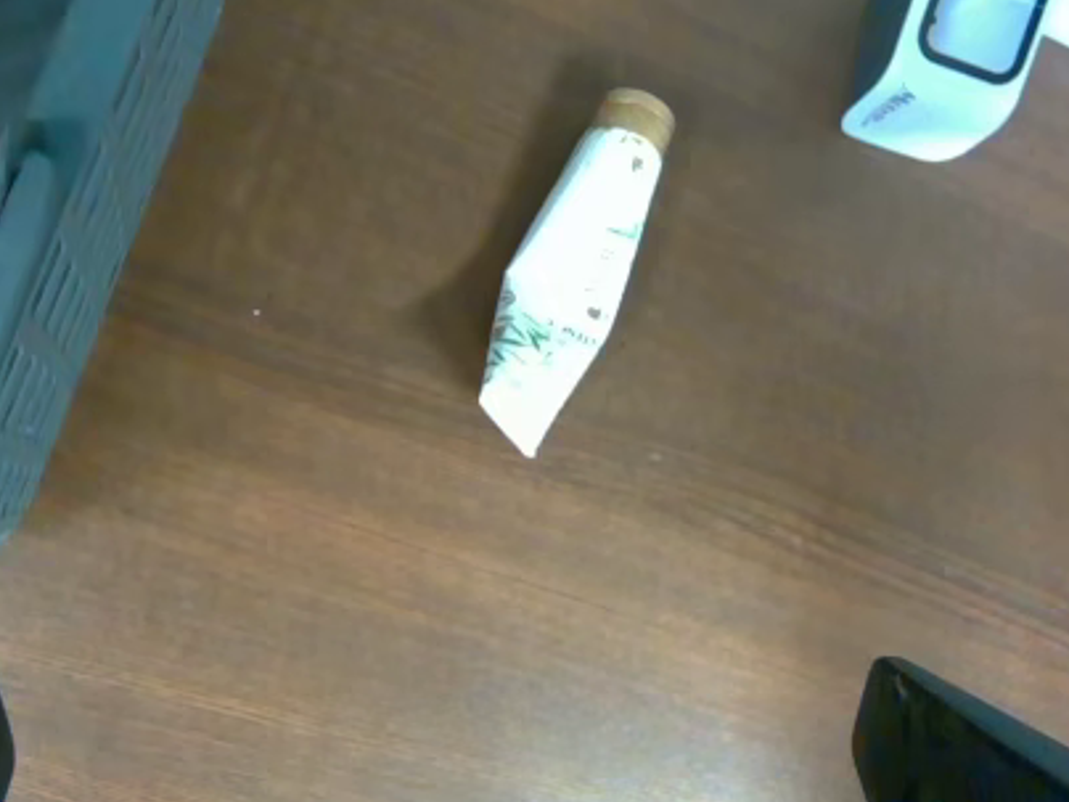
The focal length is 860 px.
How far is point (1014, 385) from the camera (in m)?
0.577
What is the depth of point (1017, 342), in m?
0.582
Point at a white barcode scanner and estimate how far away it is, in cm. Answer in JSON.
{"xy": [956, 9], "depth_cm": 51.3}
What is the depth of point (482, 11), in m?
0.532
